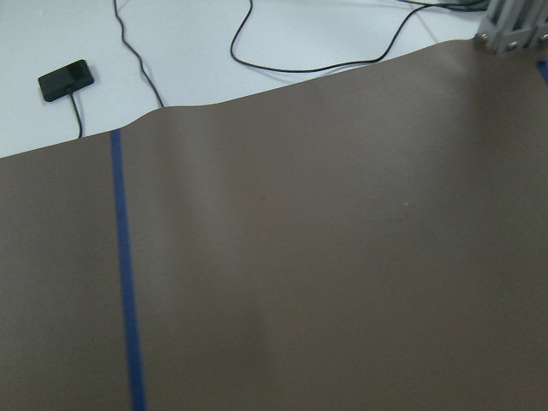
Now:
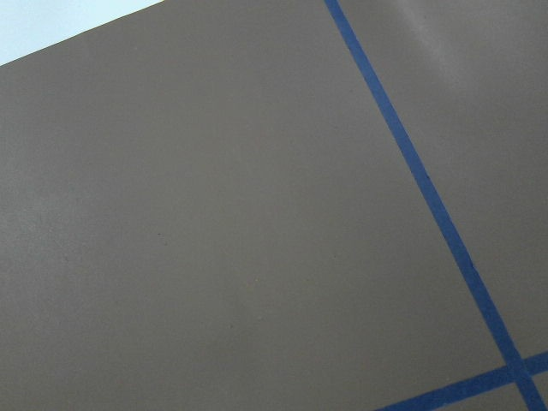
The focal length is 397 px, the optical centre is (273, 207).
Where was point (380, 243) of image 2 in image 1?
out of view
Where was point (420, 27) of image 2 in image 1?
[195, 237]
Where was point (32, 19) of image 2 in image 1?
out of view
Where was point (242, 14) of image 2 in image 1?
[36, 192]
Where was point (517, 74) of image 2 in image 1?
[270, 310]
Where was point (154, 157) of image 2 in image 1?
out of view
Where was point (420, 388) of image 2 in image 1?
out of view
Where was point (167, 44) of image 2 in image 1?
out of view
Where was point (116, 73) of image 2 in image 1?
out of view
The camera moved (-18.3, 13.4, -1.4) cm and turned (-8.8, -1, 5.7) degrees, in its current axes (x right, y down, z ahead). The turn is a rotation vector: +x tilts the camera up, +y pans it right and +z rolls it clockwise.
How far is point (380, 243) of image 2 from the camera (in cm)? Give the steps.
Same point in image 1: out of view, so can't triangulate
Depth by eye ≈ 28.6 cm
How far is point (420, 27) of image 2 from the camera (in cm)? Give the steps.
Same point in image 1: (195, 237)
Lens distortion: small
Without the rotation = (195, 237) rotated by (8.8, 1, -5.7) degrees = (203, 183)
Parallax in x = 203 - 420 = -217 px
Pixels from centre = 203 - 273 = -70 px
Depth = (focal length * move right - pixels from centre * move ahead) / parallax = (397 * (-18.3) - (-70) * (-1.4)) / (-217) = (-7265.1 - 98) / (-217) = -7363.1 / (-217) = 33.9 cm
